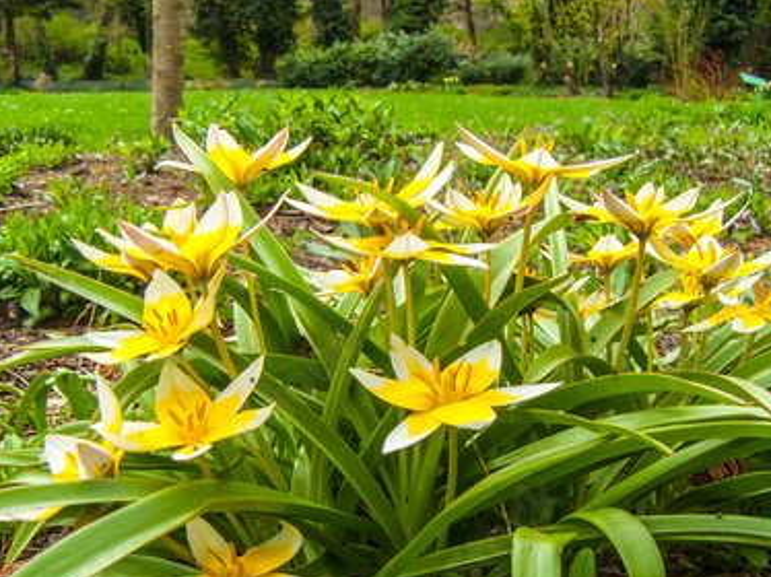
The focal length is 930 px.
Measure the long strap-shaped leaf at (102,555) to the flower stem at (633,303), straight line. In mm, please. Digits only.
201
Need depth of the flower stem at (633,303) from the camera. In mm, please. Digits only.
335
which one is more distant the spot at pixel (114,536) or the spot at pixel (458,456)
spot at pixel (458,456)
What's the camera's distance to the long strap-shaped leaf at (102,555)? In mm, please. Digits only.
245
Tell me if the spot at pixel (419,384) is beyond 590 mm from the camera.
no
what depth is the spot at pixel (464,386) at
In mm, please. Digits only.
272
